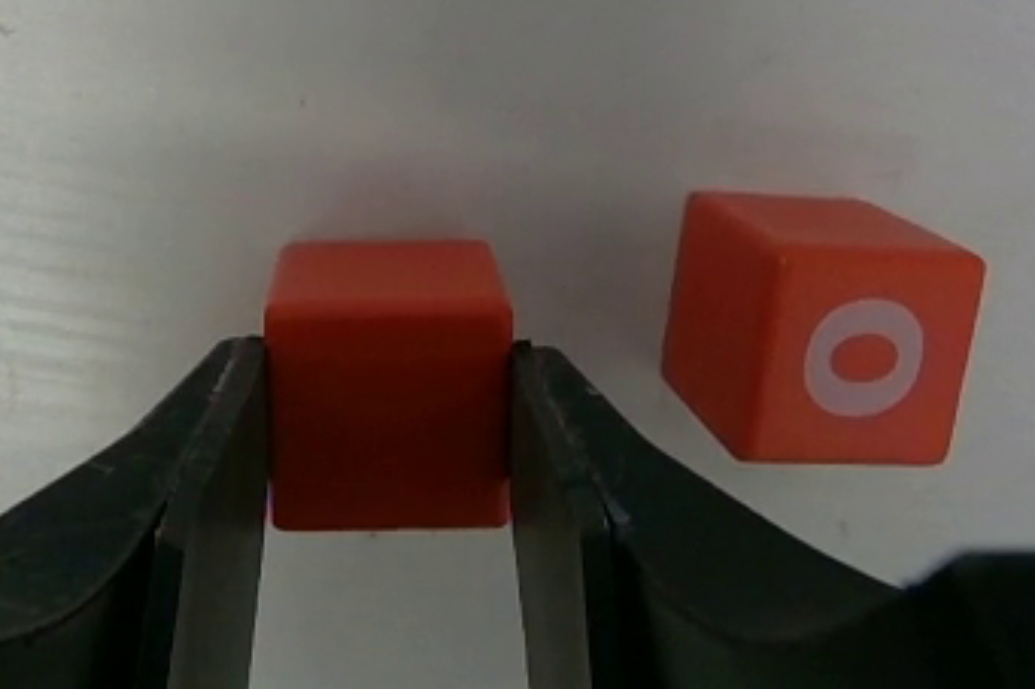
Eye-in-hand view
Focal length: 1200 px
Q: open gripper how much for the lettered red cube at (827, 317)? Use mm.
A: 39 millimetres
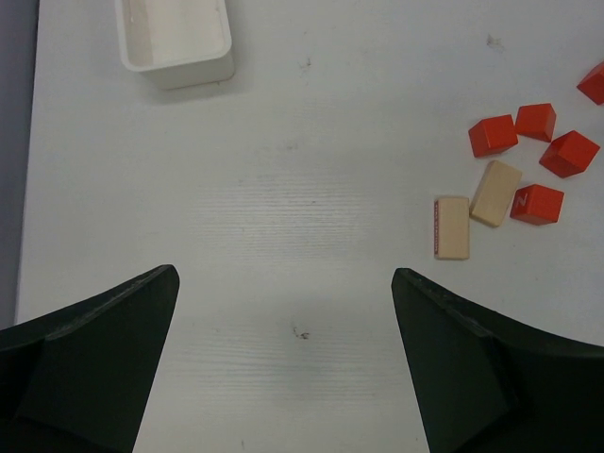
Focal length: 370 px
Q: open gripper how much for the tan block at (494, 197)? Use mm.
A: 33 millimetres
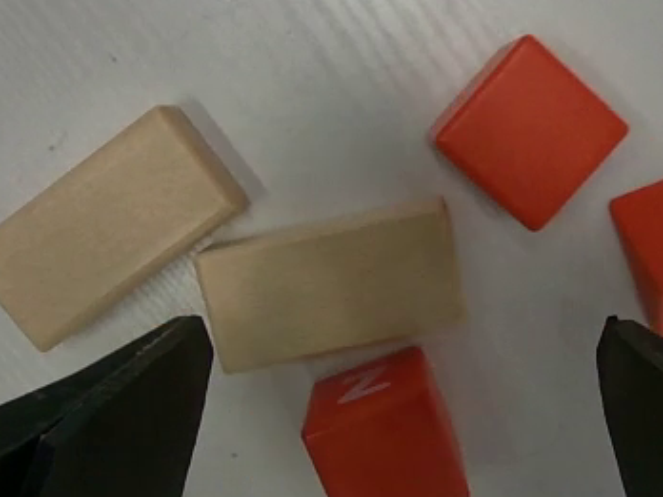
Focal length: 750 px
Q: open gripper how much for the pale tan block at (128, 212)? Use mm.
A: 29 millimetres
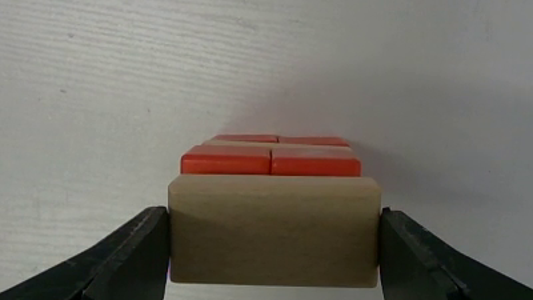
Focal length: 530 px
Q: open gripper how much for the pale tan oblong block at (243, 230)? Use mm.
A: 30 millimetres
